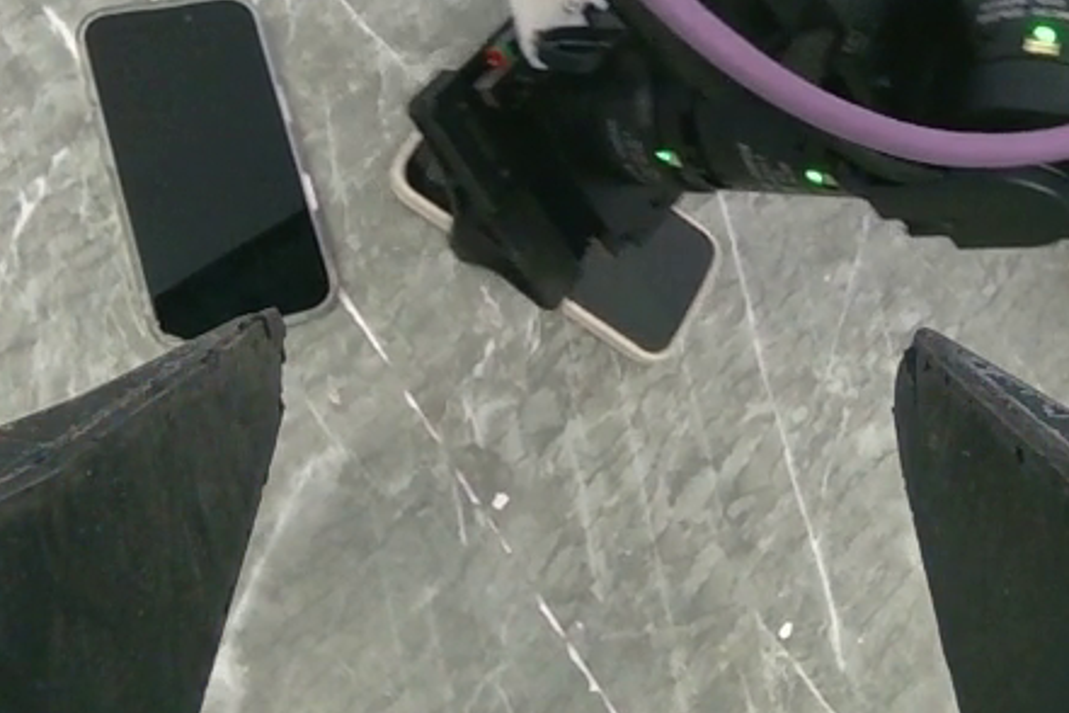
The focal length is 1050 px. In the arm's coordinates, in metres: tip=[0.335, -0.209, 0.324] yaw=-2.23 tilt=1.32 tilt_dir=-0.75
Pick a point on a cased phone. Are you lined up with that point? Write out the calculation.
Cased phone: at (643, 287)
Going straight down, the gripper lands at: (347, 558)
Error right in the image ≈ 0.119 m
Error up in the image ≈ 0.125 m
Image right, in the arm's axes = (cos(yaw), sin(yaw)) = (cos(-2.23), sin(-2.23)) = (-0.612, -0.790)
Image up, in the arm's axes = (-sin(yaw), cos(yaw)) = (0.790, -0.612)
Move = error right × image right + error up × image up = 0.119 × (-0.612, -0.790) + 0.125 × (0.790, -0.612) = (0.026, -0.171) m
New position = tip + move = (0.335, -0.209) + (0.026, -0.171) = (0.361, -0.380) m
Length of the move = √(0.026² + (-0.171)²) = 0.173 m
Lined up (within 0.02 m)? 0.173 ≥ 0.02, so no
